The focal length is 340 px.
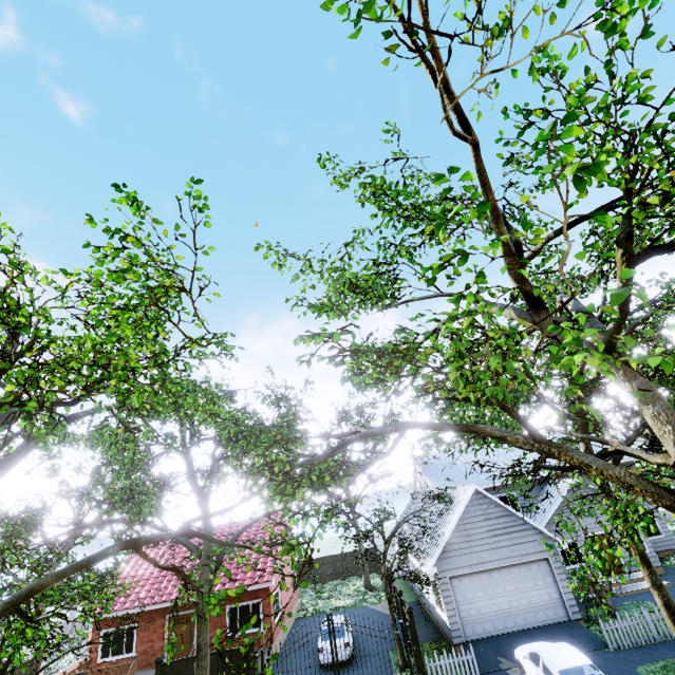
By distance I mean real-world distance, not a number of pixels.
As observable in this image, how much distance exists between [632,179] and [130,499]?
49.3ft

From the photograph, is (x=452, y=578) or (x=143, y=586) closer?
(x=452, y=578)

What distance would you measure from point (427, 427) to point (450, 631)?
14.7m

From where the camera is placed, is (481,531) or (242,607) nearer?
(481,531)

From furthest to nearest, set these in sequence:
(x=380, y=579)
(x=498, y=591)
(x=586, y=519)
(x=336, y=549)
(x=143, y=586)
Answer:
(x=336, y=549) → (x=380, y=579) → (x=586, y=519) → (x=143, y=586) → (x=498, y=591)

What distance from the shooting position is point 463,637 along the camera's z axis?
50.1 feet

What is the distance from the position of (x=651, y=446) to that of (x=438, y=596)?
11.9 metres

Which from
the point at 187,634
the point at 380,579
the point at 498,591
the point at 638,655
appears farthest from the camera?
the point at 380,579

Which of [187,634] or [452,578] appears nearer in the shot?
[452,578]

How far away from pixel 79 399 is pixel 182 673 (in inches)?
562

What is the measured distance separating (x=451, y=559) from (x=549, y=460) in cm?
1502

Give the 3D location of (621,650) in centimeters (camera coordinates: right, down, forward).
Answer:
(1140, 1254, 1353)

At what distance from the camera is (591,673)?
37.2ft

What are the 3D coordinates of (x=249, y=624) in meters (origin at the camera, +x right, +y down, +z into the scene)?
(-1.28, 4.22, 4.95)

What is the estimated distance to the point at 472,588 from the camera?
1615 centimetres

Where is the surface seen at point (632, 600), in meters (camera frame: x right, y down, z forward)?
(15.21, 13.58, 17.42)

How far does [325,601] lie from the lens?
87.9 ft

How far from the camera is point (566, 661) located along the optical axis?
35.8ft

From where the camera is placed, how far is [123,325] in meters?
4.52

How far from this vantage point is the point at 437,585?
54.4ft

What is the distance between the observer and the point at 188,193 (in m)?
5.05

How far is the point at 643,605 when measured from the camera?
54.6 feet

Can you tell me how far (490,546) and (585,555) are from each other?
35.8 feet
